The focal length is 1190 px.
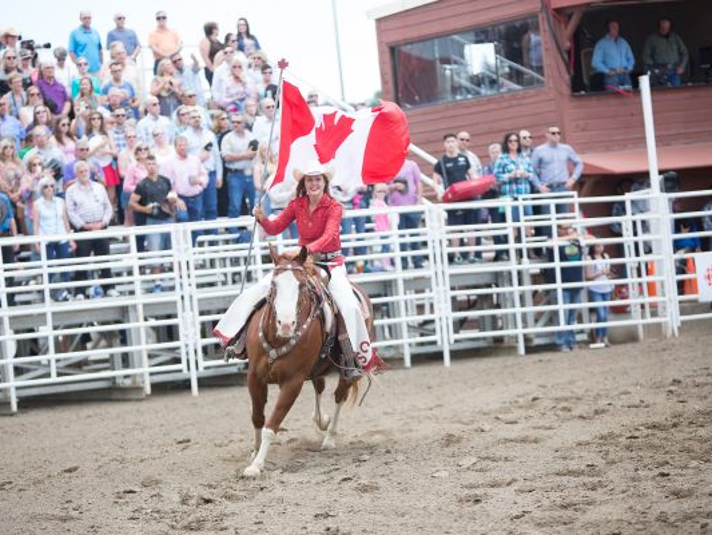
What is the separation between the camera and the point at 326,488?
891cm

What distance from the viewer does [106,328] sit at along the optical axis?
1444 centimetres

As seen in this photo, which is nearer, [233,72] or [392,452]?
[392,452]

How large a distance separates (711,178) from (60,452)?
48.1ft

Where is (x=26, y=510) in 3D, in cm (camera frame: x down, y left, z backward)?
(179, 243, -876)

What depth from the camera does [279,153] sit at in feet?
40.1

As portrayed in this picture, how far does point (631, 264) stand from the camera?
58.5 ft

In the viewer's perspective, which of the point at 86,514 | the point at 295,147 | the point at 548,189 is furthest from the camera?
the point at 548,189

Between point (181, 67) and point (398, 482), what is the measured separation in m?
11.3

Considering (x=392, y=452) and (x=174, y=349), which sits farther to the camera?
(x=174, y=349)

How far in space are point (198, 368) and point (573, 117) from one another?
9405 millimetres

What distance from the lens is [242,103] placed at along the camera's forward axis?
18.7 meters

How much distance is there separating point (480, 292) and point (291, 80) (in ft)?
18.1

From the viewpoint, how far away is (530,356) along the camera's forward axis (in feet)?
55.1

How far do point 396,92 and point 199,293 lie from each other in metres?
9.95

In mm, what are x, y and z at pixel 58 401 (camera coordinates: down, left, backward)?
(1763, 3912, -15626)

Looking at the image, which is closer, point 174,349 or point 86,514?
point 86,514

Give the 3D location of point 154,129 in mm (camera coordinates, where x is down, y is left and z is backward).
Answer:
(-1943, 2835, -16743)

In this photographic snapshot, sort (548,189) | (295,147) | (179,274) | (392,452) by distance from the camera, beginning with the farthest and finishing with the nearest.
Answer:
(548,189) > (179,274) > (295,147) > (392,452)

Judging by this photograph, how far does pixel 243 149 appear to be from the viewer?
16.8 metres

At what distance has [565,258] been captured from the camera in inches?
694

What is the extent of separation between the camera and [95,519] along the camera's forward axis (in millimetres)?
8296

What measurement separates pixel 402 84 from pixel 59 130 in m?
9.52
